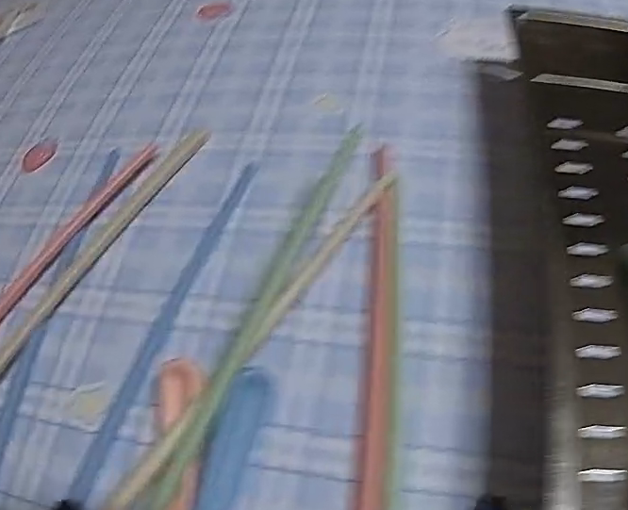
For this image, determine the depth of point (445, 325). Roughly is fine. 22 cm.
For this image, determine the depth of point (66, 494). Roughly is fine. 20 cm.
For this image, determine the depth of point (236, 484). Roughly is fine. 19 cm.
For this image, determine the depth of point (289, 5). Roughly is fine. 38 cm.
For this image, determine the depth of point (217, 208). Roughly is fine. 27 cm.
For this image, determine the depth of point (217, 89). Roughly is fine. 33 cm.
In this picture, how far from the camera is point (332, 143)? Roughly is fine. 29 cm.
